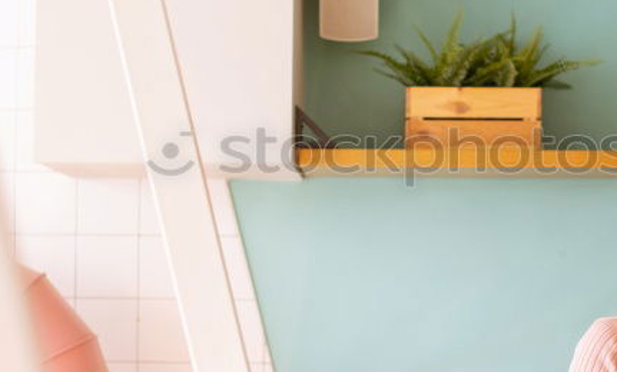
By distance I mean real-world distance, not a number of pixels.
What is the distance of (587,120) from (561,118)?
0.07m

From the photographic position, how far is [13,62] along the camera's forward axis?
11.0 ft

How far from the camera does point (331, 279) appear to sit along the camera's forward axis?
3.27 meters

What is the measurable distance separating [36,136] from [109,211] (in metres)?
0.42

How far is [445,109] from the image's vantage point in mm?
3042

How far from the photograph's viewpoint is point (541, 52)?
3.21m

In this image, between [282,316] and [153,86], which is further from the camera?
[282,316]

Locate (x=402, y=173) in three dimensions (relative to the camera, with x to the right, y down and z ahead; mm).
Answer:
(235, -30, 3105)

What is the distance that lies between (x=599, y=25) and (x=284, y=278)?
106 cm

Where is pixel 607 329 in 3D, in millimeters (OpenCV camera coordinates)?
(498, 240, 2068)

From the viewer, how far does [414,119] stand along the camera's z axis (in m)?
3.05

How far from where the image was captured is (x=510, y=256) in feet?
10.6

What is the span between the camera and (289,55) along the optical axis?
2.93 metres

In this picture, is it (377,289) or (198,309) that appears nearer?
(198,309)

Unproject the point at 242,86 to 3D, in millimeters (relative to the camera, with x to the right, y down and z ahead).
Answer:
(-153, -233, 2943)

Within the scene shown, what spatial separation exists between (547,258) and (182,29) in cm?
111

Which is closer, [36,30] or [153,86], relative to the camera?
[153,86]

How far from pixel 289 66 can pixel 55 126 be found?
56cm

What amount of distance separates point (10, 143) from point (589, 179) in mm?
1515

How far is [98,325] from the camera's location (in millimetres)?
3321

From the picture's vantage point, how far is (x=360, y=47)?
3.30m
